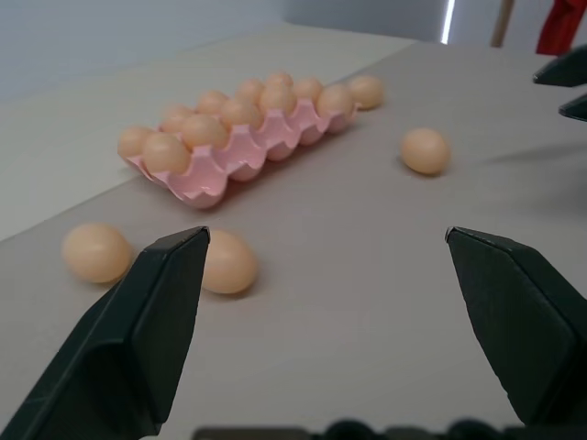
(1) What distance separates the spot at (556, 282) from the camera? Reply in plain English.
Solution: The spot at (556, 282) appears at a camera distance of 6.9 cm.
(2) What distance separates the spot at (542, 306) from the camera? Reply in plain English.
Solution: The spot at (542, 306) appears at a camera distance of 6.6 cm.
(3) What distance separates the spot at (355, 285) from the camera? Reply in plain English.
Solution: The spot at (355, 285) appears at a camera distance of 23.4 cm.
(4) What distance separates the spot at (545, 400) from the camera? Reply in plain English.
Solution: The spot at (545, 400) appears at a camera distance of 6.5 cm.
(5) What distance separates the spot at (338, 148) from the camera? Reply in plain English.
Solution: The spot at (338, 148) appears at a camera distance of 37.9 cm.
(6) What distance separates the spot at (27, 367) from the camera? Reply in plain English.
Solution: The spot at (27, 367) appears at a camera distance of 19.7 cm.
